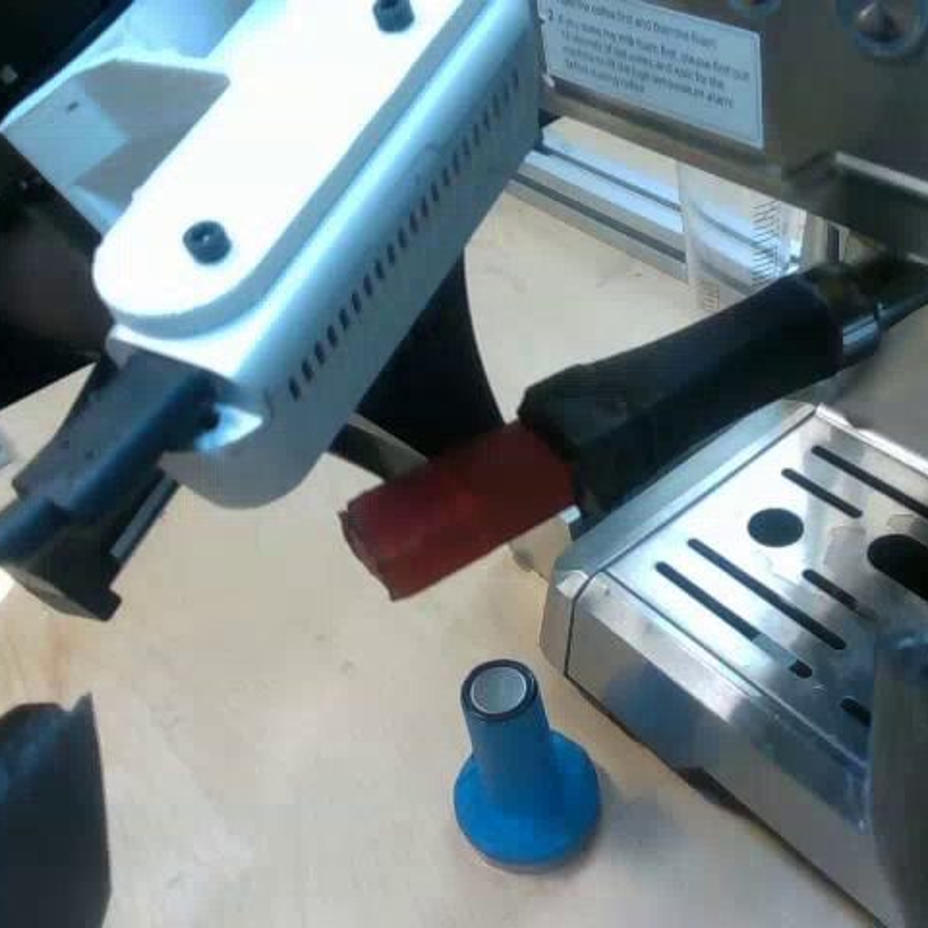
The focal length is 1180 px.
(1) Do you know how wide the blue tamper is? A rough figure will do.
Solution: I'd estimate 5 cm.
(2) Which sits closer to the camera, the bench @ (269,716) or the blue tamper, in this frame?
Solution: The blue tamper is nearer.
